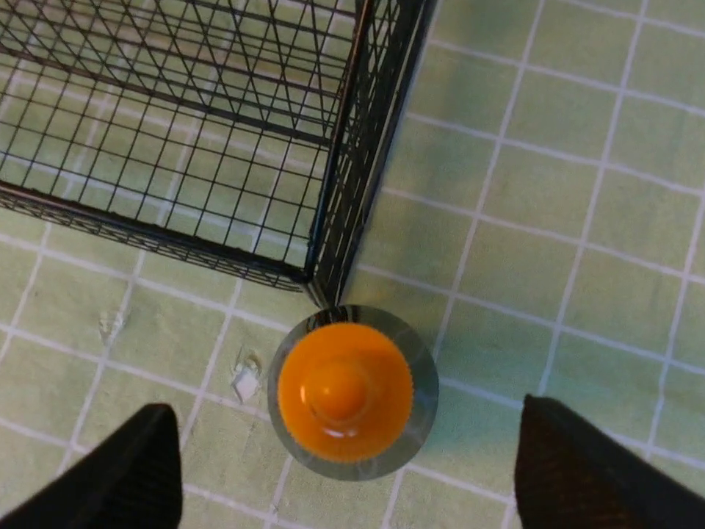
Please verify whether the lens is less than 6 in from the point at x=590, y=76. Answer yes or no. No.
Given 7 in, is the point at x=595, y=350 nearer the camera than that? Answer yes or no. No.
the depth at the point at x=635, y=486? 3.3 in.
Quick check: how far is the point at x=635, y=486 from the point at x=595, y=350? 9.3 in.
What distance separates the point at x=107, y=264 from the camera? 12.6 in.
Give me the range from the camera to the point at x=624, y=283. 12.4 in.
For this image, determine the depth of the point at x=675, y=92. 13.3 in.
